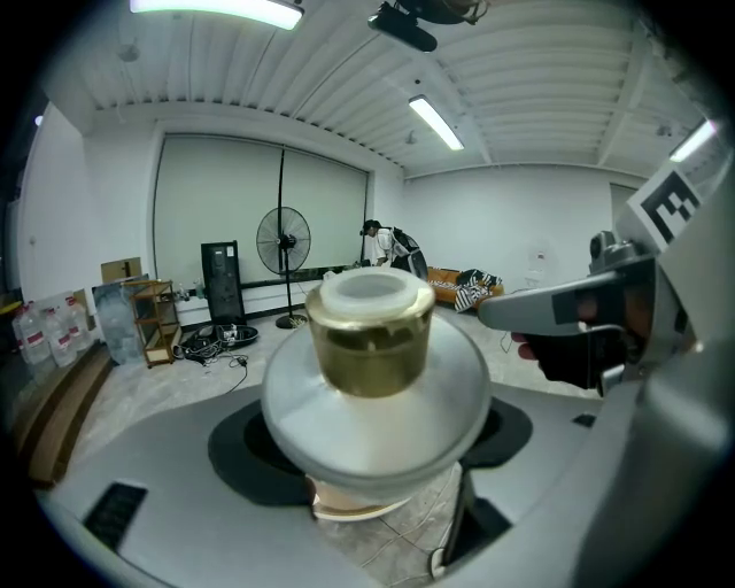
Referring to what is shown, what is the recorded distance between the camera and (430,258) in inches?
138.94

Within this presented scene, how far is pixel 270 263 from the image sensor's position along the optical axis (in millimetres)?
1919

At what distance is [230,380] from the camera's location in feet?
3.227

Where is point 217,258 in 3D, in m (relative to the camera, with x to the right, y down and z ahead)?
(-1.498, -0.328, 1.369)

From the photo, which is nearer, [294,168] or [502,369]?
[502,369]

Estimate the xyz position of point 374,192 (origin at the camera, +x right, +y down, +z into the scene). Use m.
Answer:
(0.100, -1.918, 3.048)

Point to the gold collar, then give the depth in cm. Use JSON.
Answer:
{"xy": [370, 345], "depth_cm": 6.4}

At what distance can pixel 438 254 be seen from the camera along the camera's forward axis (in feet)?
11.129

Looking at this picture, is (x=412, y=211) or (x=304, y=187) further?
(x=412, y=211)

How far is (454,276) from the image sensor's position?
2.991 meters

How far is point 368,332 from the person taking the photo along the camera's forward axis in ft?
0.210

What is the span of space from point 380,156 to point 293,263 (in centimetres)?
274.3

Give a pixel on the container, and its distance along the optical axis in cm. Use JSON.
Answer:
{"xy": [374, 389], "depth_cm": 6.9}

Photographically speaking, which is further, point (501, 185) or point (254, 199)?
point (501, 185)

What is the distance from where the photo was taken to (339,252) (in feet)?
10.129

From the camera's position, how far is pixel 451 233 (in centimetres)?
310.8

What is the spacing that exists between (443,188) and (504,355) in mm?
3142

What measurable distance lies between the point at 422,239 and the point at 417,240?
11.4 cm

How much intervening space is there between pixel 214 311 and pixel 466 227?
13.048ft
